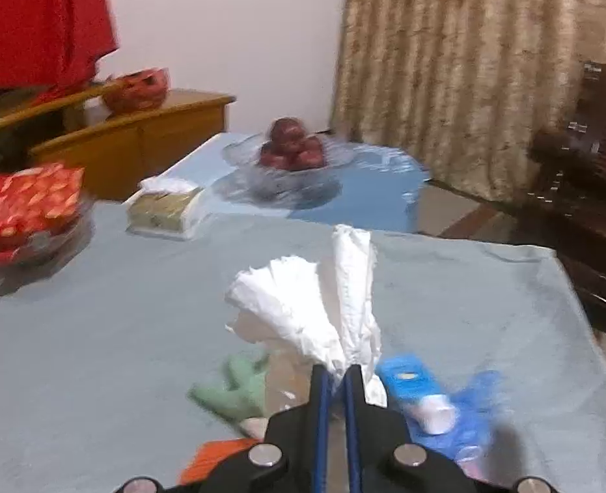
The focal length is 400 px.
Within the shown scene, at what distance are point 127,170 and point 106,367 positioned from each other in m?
1.081

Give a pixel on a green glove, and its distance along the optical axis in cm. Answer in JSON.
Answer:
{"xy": [235, 385], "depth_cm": 39.0}

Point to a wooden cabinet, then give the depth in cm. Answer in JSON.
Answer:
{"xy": [124, 128], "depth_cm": 124.8}

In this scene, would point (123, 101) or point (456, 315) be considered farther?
point (123, 101)

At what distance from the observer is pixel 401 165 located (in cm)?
114.6

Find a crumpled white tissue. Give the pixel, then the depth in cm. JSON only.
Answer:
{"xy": [313, 304], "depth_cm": 13.3}

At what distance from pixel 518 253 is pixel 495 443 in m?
0.374

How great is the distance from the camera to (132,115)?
1273 millimetres

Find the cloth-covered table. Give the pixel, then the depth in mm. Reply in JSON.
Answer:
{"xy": [72, 343], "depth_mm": 429}

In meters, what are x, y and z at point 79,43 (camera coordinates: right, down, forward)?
(-0.705, -0.642, 0.990)

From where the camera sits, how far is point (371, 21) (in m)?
2.311

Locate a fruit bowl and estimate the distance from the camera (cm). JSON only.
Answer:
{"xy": [290, 157], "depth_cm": 78.0}

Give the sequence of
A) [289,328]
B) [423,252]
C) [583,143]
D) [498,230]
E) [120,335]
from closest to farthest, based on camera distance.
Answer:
[289,328], [120,335], [423,252], [583,143], [498,230]

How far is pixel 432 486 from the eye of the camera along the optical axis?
63 millimetres

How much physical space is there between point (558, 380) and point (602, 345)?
1102 mm

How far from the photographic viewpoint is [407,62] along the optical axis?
88.82 inches

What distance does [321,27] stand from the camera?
2.336 meters

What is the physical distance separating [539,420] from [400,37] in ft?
7.989

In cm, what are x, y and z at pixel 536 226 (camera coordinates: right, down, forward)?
(85.9, -9.1, 130.6)

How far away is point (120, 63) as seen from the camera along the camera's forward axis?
1.510 metres

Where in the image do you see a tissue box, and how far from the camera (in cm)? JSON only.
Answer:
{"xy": [166, 210], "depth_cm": 63.5}

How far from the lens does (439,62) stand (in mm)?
2128

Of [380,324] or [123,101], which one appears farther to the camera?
[123,101]
